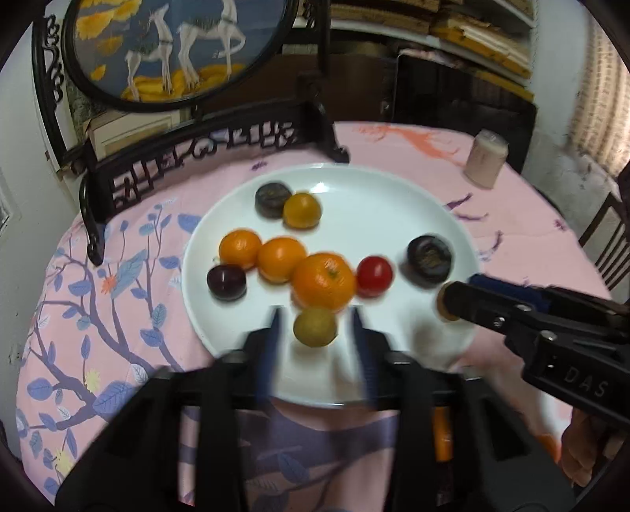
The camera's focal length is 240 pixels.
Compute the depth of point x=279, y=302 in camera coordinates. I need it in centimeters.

About 19 cm

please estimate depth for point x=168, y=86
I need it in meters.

About 0.20 m

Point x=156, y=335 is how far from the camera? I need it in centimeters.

About 16 cm

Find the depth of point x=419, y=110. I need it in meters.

About 0.88 m

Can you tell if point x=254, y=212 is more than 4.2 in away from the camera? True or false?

True

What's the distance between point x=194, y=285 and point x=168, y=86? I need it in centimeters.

About 24 cm

